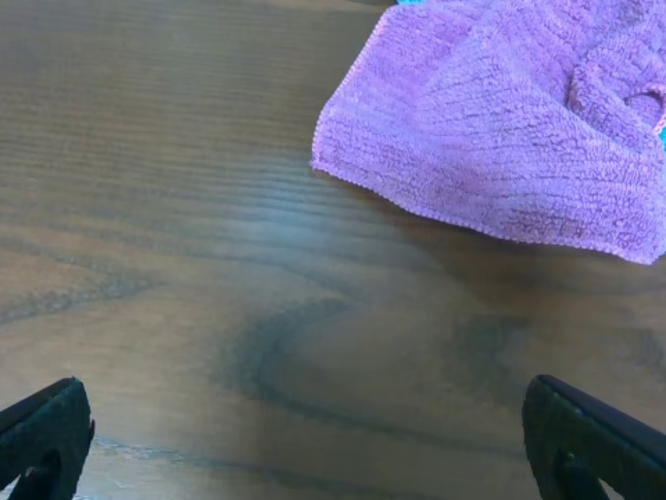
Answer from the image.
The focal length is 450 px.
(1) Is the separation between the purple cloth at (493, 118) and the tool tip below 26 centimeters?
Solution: yes
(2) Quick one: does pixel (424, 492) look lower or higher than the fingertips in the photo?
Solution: lower
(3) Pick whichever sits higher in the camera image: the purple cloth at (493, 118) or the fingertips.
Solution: the purple cloth at (493, 118)
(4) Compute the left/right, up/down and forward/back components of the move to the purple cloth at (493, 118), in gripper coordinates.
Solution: right: 8.0 centimeters / up: 4.2 centimeters / forward: 12.1 centimeters
